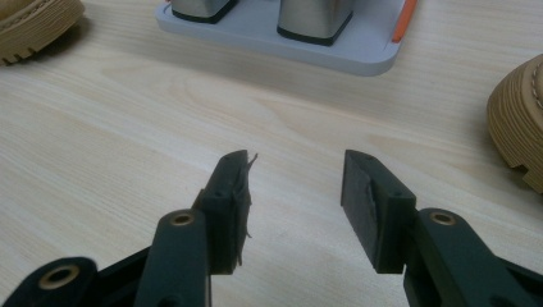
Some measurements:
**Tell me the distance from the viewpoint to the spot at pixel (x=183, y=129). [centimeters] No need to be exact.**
About 20cm

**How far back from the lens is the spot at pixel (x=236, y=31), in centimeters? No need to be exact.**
About 25cm

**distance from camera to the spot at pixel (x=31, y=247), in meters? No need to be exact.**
About 0.17m

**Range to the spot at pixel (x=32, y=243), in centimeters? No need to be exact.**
About 17cm

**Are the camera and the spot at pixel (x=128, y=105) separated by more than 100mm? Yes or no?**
Yes

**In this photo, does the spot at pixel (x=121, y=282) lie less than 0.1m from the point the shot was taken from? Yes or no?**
Yes

